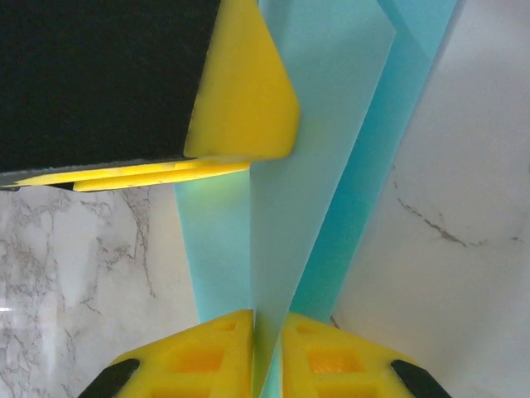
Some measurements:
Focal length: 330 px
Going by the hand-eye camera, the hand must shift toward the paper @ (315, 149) up.
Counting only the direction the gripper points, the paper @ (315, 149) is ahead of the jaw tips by 1 inch.
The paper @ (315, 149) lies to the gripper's right.
